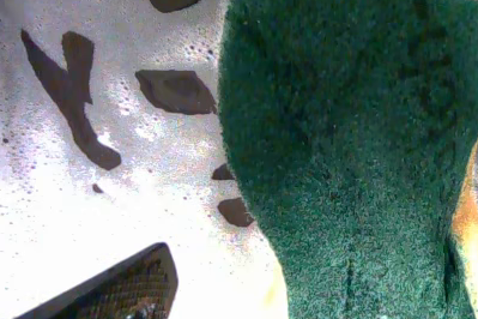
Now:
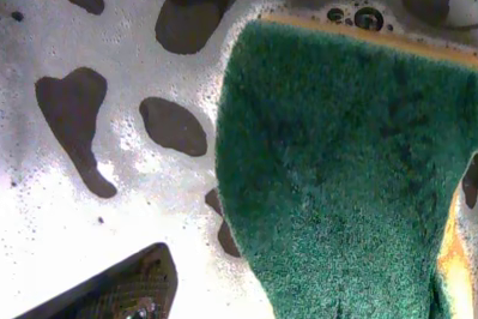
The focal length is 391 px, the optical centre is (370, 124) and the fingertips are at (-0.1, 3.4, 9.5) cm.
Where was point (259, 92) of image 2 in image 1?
[264, 29]
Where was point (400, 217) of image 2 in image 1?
[418, 169]
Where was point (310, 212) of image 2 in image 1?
[320, 166]
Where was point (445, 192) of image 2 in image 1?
[464, 145]
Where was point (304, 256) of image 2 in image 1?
[314, 212]
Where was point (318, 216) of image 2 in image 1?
[328, 170]
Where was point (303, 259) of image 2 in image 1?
[313, 216]
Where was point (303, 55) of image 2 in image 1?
out of view
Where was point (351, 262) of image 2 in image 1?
[363, 220]
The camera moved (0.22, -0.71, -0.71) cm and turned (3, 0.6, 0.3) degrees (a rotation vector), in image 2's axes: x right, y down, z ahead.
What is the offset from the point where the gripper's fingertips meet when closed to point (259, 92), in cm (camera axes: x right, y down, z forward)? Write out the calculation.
Same point in image 1: (264, 29)
Lens distortion: small
Corrected for the turn = (264, 29) rotated by (-3, -0.6, -0.3) degrees = (260, 51)
Parallax in y = 51 − 92 = -41 px
Pixels from centre = 51 − 124 = -73 px
Depth = (focal length × move down − pixels from centre × move ahead) ÷ parallax = (391 × (-0.71) − (-73) × (-0.71)) ÷ (-41) = (-277.61 − 51.83) ÷ (-41) = -329.44 ÷ (-41) = 8.0 cm
Right of the camera = (x − centre x) × depth ÷ focal length = (259 − 370) × 8.0 ÷ 391 = -2.3 cm
Down from the camera = (y − centre y) × depth ÷ focal length = (92 − 124) × 8.0 ÷ 391 = -0.7 cm
From the fingertips = (right, down, depth) − fingertips = (-2.3, -0.7, 8.0) − (-0.1, 3.4, 9.5) = (-2.2, -4.1, -1.5) cm
Between the fingers? no
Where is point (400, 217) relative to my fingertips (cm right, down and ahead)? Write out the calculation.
Same point in image 1: (418, 169)
Lens distortion: small
Corrected for the turn = (418, 169) rotated by (-3, -0.6, -0.3) degrees = (414, 190)
Parallax in y = 190 − 217 = -27 px
Pixels from centre = 190 − 124 = 66 px
Depth = (focal length × move down − pixels from centre × move ahead) ÷ parallax = (391 × (-0.71) − 66 × (-0.71)) ÷ (-27) = (-277.61 − (-46.86)) ÷ (-27) = -230.75 ÷ (-27) = 8.5 cm
Right of the camera = (x − centre x) × depth ÷ focal length = (400 − 370) × 8.5 ÷ 391 = 0.7 cm
Down from the camera = (y − centre y) × depth ÷ focal length = (217 − 124) × 8.5 ÷ 391 = 2.0 cm
From the fingertips = (right, down, depth) − fingertips = (0.7, 2.0, 8.5) − (-0.1, 3.4, 9.5) = (0.8, -1.4, -1.0) cm
Between the fingers? maybe
